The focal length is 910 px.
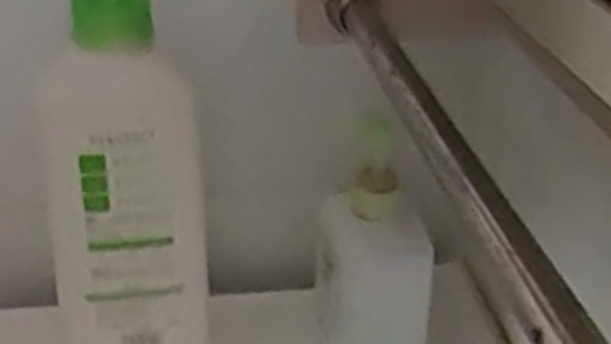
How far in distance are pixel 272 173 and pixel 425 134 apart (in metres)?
0.283

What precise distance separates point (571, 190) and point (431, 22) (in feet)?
0.400

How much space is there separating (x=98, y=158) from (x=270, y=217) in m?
0.171

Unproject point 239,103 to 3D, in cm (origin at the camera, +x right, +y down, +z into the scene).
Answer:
(-4.7, -4.8, 64.5)

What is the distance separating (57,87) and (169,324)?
166 millimetres

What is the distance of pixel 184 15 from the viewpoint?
0.637 m

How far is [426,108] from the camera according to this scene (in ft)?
1.286

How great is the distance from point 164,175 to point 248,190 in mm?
136

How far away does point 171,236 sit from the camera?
0.552 m

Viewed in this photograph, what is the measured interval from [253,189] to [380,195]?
5.15 inches

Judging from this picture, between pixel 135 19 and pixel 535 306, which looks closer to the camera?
pixel 535 306

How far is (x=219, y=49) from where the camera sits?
2.088 feet

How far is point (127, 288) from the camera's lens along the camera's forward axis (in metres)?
0.562

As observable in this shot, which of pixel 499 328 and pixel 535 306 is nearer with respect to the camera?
pixel 535 306

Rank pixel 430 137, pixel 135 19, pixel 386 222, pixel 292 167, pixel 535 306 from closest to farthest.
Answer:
pixel 535 306 → pixel 430 137 → pixel 135 19 → pixel 386 222 → pixel 292 167

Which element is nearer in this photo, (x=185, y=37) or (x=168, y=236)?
(x=168, y=236)

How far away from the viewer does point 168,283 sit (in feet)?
1.852

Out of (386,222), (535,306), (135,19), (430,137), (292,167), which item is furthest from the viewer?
(292,167)

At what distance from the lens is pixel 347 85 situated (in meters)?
0.561

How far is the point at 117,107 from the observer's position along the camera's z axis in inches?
20.02

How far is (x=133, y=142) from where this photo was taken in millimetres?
517

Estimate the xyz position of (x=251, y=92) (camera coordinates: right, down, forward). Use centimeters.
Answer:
(-3.8, -5.5, 63.3)

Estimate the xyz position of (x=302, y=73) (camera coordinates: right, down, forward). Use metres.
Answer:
(-0.002, -0.064, 0.590)
